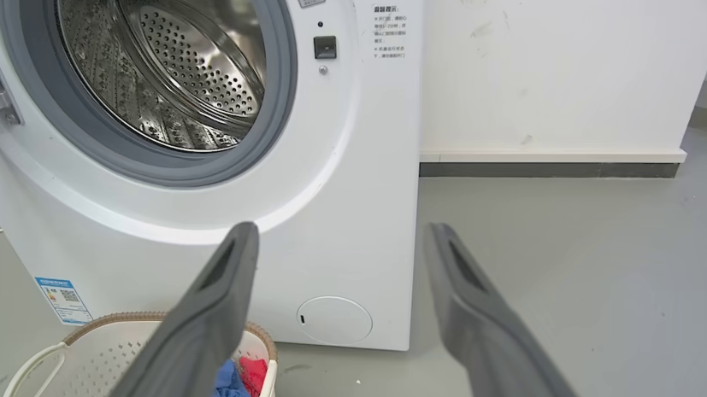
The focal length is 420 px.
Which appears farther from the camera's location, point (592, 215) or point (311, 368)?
point (592, 215)

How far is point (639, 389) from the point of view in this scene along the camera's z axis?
0.609 m

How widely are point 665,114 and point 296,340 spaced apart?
97.7 centimetres

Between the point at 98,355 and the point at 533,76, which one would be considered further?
the point at 533,76

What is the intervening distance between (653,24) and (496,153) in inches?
16.16

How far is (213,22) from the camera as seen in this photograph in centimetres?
78.8

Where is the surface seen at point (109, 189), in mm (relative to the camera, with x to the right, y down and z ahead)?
(-328, -11, 553)

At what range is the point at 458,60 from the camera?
980 millimetres

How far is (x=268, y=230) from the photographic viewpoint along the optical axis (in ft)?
1.757

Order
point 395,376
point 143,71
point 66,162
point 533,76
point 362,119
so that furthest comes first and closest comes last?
point 533,76 > point 143,71 > point 395,376 > point 66,162 > point 362,119

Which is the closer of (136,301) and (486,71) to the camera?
(136,301)

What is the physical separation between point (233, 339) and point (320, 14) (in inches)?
15.07

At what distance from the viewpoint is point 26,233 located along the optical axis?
596mm

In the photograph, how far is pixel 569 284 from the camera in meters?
0.795

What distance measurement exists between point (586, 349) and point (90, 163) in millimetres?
779

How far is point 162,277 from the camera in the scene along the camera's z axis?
2.001 ft

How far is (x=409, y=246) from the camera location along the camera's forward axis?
0.532 meters

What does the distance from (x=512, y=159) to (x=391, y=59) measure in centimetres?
76.7

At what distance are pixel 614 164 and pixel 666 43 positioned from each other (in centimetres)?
28.7

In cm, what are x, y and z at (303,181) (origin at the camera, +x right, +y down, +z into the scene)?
(-6.2, -2.0, 51.3)

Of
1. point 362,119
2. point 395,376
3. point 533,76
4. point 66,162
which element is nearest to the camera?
point 362,119

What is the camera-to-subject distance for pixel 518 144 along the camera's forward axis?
107.3 cm

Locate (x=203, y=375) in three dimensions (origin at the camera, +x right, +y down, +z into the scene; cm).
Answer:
(-2.8, 3.2, 7.5)
